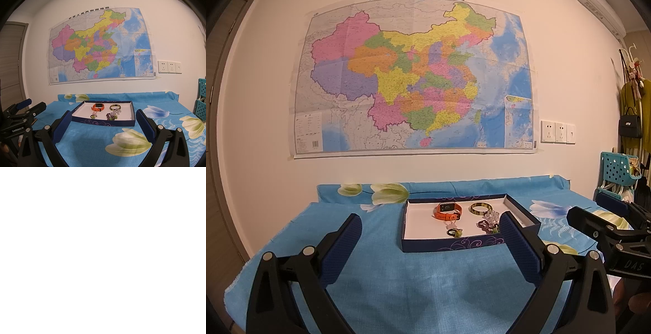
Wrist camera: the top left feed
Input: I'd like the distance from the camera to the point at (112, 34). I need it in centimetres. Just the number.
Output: 45.5
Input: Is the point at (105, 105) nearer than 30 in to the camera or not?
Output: Yes.
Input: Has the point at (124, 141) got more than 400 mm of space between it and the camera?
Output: No.
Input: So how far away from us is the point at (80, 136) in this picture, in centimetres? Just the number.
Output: 23.8
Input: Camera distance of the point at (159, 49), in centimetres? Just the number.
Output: 40.9
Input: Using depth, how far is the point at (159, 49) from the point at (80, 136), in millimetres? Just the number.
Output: 681
